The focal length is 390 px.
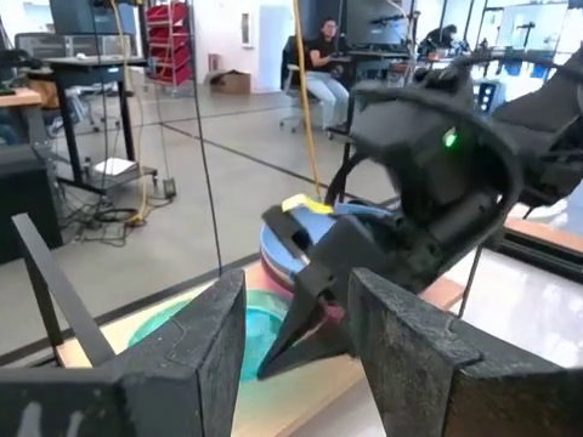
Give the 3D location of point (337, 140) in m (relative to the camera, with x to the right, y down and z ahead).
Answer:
(0.530, -0.932, 4.742)

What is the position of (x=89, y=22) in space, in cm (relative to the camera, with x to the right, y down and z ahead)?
(-129.9, -126.1, 242.5)

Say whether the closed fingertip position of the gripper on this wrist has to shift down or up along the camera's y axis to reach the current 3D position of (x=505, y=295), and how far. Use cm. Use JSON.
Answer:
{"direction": "down", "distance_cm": 8.6}

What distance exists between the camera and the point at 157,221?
2658 mm

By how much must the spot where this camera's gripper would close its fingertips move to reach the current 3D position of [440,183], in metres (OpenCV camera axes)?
(0.087, -0.041, 0.134)

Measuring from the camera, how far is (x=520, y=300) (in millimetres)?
547

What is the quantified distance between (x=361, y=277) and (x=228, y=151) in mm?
4222

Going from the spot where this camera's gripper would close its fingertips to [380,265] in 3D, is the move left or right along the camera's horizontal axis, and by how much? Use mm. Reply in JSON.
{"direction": "right", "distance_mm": 53}

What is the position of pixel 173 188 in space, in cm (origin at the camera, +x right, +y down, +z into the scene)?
(-96.1, -24.1, 312.2)

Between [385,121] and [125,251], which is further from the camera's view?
[125,251]

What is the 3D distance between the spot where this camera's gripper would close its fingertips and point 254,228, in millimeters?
2527

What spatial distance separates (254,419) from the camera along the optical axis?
1.018 feet

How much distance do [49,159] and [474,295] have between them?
2.457m

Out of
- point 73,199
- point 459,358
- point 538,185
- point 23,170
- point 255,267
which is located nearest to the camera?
point 459,358

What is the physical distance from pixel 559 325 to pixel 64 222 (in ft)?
8.868

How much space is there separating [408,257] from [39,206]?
2.441 meters

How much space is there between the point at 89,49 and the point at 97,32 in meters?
0.185

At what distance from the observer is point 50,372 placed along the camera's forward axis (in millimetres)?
34

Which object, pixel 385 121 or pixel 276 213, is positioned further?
pixel 276 213

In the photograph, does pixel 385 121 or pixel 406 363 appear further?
pixel 385 121

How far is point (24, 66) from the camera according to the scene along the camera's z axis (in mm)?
2516

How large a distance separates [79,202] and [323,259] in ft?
10.078

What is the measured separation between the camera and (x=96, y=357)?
0.169m

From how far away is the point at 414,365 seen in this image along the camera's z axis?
0.072 meters

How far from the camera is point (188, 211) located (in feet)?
9.270

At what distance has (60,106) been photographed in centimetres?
267.7

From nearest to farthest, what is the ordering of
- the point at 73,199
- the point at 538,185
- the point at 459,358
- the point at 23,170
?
the point at 459,358 → the point at 538,185 → the point at 23,170 → the point at 73,199
